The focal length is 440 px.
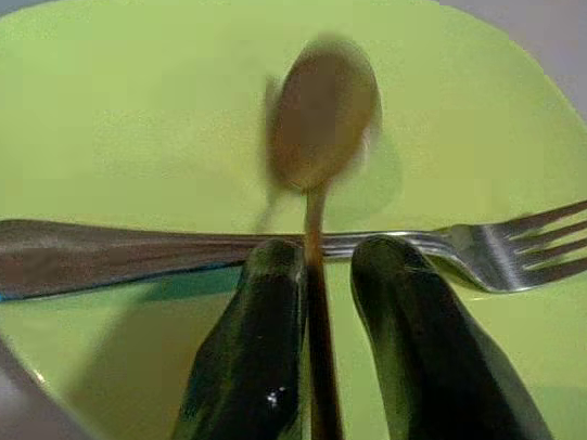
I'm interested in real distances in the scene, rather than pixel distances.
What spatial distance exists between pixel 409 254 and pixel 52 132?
113 millimetres

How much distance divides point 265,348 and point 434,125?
14.7 cm

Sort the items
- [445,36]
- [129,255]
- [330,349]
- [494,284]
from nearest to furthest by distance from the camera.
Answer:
[330,349], [129,255], [494,284], [445,36]

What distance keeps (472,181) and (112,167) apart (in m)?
0.128

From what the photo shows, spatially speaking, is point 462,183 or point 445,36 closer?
point 462,183

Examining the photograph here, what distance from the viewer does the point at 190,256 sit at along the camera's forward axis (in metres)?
0.120

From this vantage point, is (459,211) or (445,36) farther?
(445,36)

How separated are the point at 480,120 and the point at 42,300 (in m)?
0.176

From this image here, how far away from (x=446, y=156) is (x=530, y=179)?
0.115 ft

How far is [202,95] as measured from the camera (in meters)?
0.163

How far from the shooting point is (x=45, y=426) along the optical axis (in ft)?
0.309

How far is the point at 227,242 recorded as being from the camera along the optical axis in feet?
0.409

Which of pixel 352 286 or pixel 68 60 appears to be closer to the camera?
pixel 352 286

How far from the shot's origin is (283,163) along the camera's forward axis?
0.498ft

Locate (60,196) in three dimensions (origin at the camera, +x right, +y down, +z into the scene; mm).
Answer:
(-66, -7, 124)

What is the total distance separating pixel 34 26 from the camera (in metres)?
0.154

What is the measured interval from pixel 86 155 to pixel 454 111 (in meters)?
0.147

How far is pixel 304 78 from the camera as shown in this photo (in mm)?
158

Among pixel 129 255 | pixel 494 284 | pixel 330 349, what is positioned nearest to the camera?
pixel 330 349

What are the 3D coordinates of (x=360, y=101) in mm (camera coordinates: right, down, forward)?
(22, -39, 144)

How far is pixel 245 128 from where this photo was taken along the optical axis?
158 mm

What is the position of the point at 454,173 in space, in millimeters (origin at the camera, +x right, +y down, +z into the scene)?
(62, -18, 167)

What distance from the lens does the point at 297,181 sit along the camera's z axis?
14.9cm
